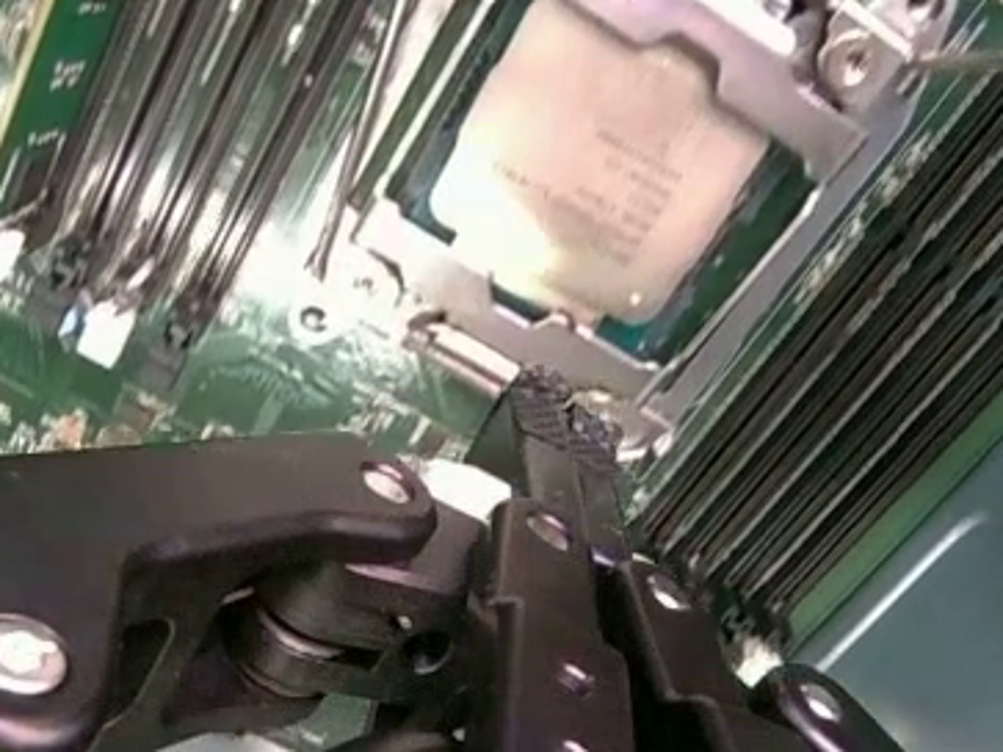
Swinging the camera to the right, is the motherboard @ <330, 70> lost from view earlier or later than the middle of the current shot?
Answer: earlier
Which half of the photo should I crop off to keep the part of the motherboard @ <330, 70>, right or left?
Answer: right
